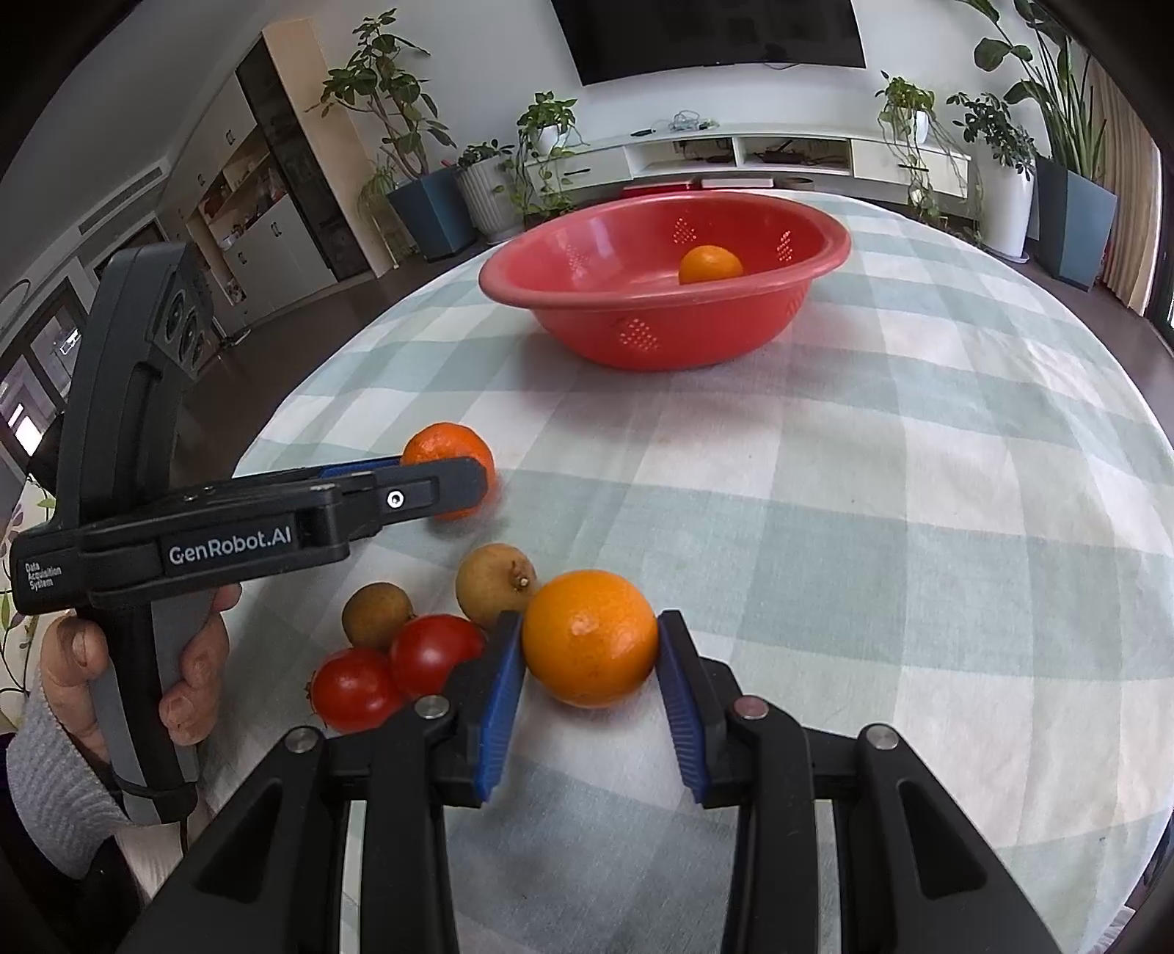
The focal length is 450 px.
Report the depth value at the tomato near x=425, y=650. No need to be exact. -> 119 mm
I need the width of the smooth orange near x=588, y=627. No need to be exact. -> 33 mm
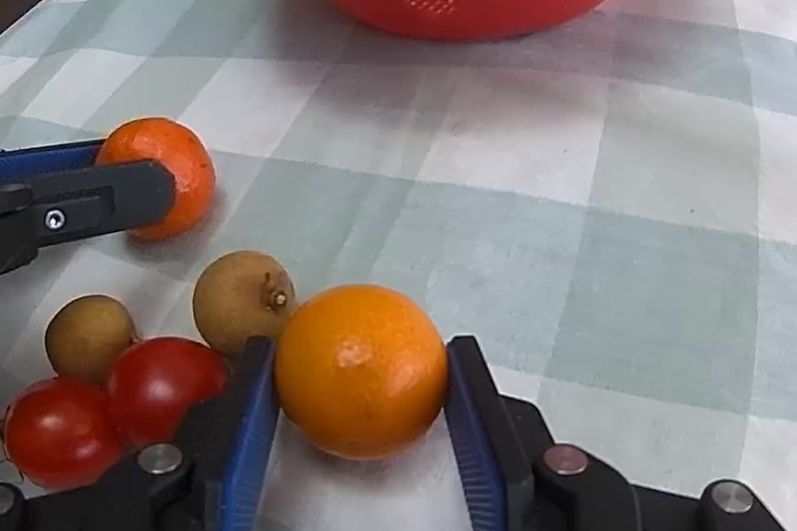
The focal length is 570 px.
Report the depth value at the smooth orange near x=359, y=358. No need to be exact. -> 104 mm
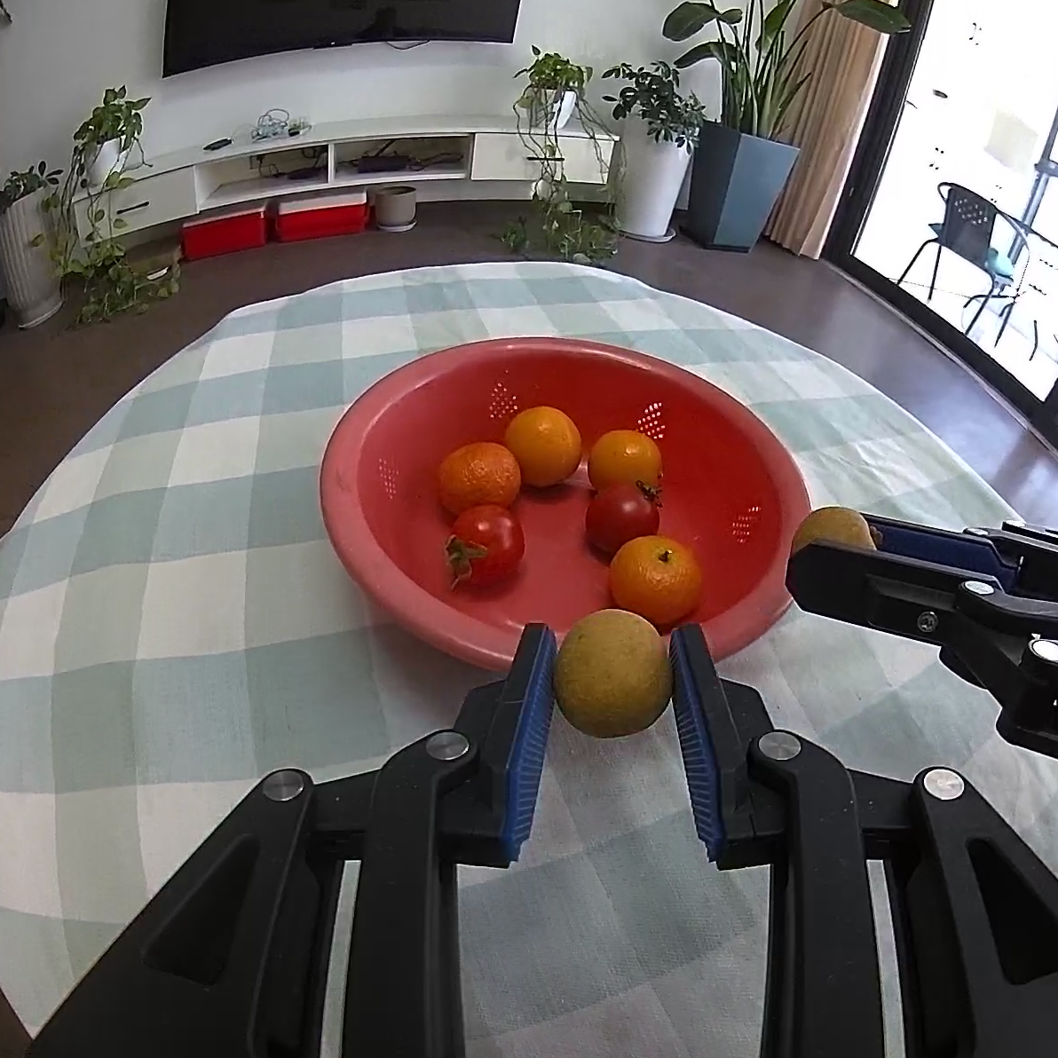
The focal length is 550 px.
Report the depth value at the pale green checked cloth. No need to be exact. -> 168 mm
